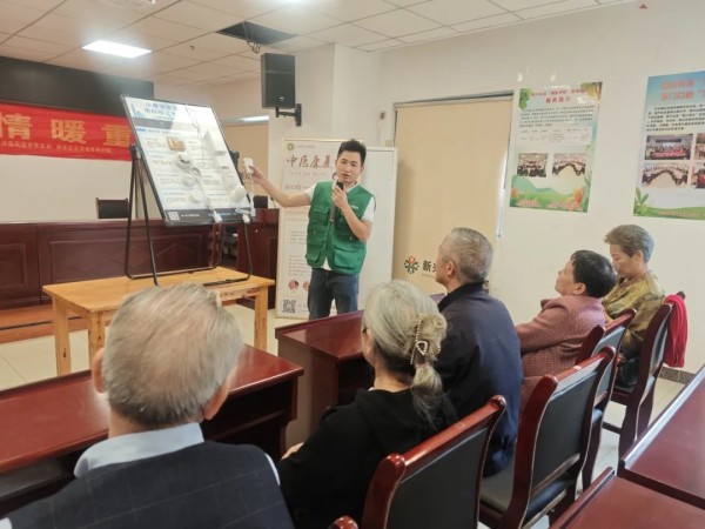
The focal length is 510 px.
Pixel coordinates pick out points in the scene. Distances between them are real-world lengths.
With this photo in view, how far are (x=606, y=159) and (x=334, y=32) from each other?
8.02ft

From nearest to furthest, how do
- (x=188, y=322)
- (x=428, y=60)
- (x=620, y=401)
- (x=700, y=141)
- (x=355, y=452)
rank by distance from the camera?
(x=188, y=322) → (x=355, y=452) → (x=620, y=401) → (x=700, y=141) → (x=428, y=60)

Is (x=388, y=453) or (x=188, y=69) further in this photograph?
(x=188, y=69)

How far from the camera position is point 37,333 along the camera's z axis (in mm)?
3975

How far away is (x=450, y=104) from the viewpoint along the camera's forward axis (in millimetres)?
4648

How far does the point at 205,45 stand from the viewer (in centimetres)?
506

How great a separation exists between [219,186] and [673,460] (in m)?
1.98

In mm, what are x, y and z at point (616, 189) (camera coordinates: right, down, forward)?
(1937, -548, 3727)

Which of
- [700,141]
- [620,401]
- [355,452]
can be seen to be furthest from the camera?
[700,141]

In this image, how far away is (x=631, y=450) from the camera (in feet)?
3.77

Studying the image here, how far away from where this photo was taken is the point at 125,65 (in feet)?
20.2

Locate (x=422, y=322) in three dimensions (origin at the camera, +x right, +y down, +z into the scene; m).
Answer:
(0.16, 0.13, 1.18)

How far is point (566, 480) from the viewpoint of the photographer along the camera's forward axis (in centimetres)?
159

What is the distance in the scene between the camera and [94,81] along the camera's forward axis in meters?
6.73

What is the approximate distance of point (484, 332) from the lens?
1.46 m

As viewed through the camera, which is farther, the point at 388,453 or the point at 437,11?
the point at 437,11

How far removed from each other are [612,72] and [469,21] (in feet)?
3.71

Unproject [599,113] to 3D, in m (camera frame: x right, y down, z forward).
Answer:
(1.83, -1.12, 3.76)

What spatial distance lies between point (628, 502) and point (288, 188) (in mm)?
4197

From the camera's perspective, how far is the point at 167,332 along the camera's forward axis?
741mm

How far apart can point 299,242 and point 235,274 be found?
2339 mm

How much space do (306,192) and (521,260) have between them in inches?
83.0

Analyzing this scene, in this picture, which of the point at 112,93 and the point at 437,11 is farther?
the point at 112,93
